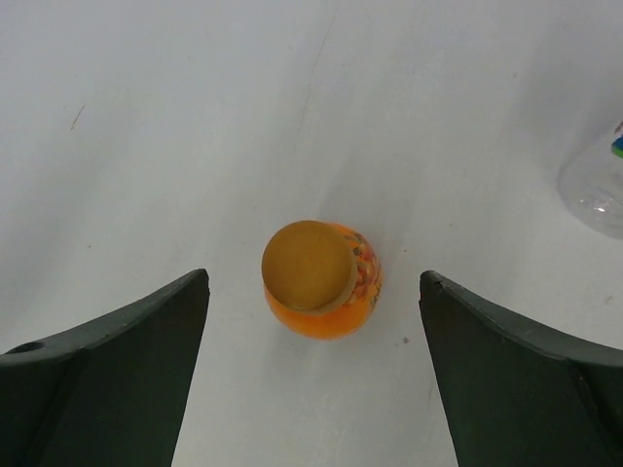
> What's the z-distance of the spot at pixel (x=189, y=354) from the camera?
Close to 0.13 meters.
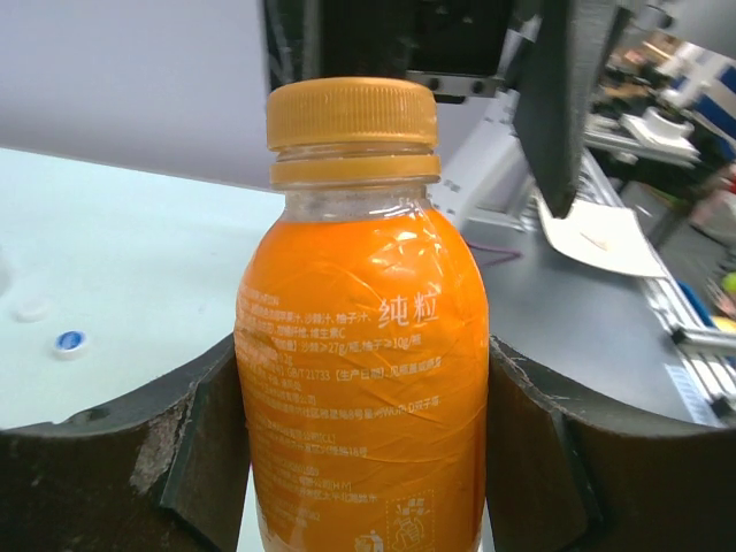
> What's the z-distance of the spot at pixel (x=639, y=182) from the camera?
Close to 1.38 meters.
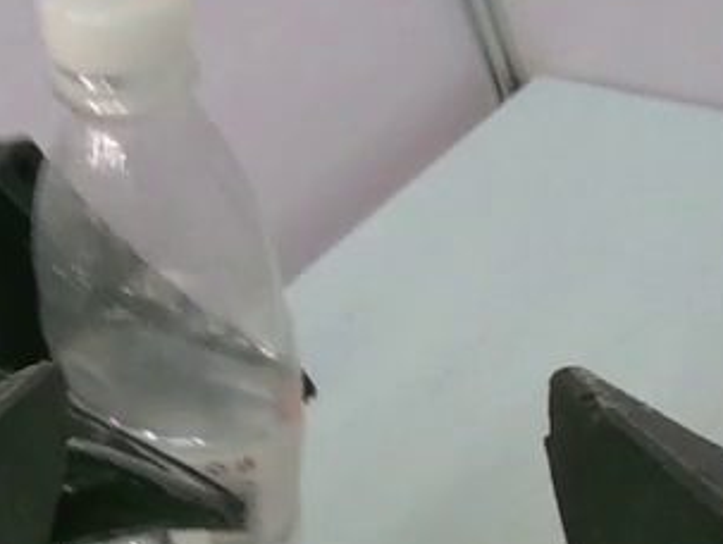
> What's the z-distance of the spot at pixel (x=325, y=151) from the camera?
Close to 1.00 meters.
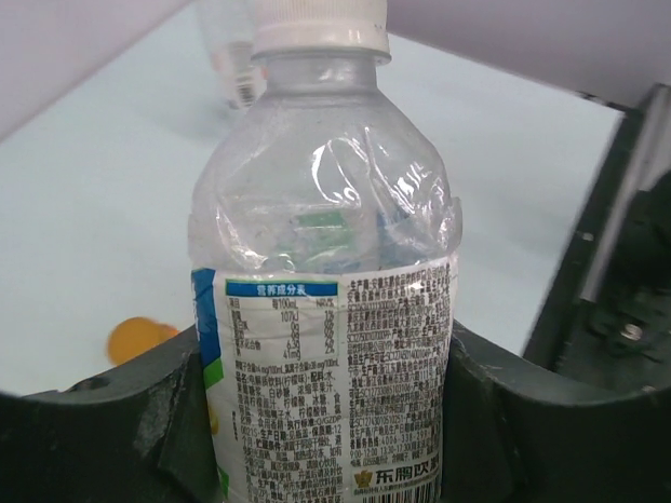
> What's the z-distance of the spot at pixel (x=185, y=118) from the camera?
Close to 0.59 meters.
